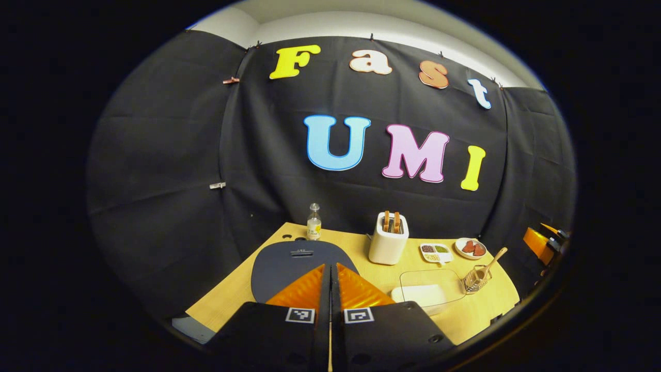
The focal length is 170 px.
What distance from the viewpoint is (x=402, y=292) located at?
0.384m

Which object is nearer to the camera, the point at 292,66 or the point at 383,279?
the point at 383,279

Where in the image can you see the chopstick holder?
[476, 279]

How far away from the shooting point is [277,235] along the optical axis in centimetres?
73.8

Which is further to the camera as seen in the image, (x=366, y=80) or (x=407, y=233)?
(x=366, y=80)

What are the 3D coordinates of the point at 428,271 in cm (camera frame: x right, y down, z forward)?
(38.1, 36.3, 48.2)

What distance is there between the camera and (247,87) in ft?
2.310

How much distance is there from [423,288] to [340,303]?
53.4 cm

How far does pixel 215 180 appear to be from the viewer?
0.760m

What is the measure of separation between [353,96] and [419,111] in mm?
340

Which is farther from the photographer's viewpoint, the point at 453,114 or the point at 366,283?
the point at 453,114

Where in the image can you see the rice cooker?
(301, 263)

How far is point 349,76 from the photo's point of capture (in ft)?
2.181

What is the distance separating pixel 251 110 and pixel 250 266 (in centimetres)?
86.0

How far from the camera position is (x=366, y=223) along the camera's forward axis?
2.719 ft

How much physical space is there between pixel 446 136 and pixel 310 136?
708 mm

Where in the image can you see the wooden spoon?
(494, 261)

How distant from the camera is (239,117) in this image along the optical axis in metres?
0.762

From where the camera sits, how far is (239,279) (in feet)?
1.354

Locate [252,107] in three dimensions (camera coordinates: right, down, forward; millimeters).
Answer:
(-428, -514, 734)
